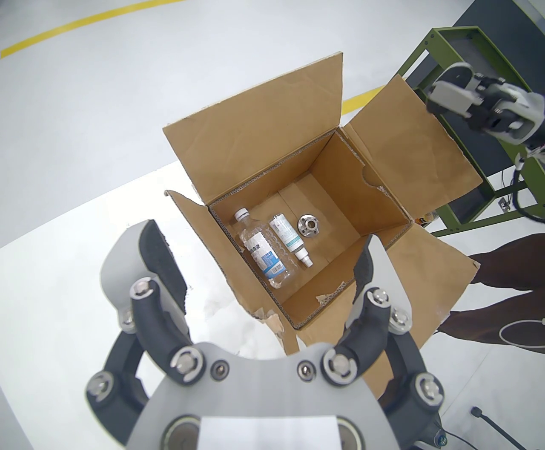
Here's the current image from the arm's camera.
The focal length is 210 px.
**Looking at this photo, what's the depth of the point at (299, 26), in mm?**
It's roughly 1610mm from the lens.

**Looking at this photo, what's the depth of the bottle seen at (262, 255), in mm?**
It's roughly 407mm from the lens.

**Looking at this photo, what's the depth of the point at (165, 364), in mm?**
It's roughly 60mm from the lens.

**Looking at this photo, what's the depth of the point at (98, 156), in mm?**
It's roughly 1037mm from the lens.

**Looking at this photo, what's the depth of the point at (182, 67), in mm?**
It's roughly 1277mm from the lens.

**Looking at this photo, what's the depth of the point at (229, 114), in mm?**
It's roughly 260mm from the lens.

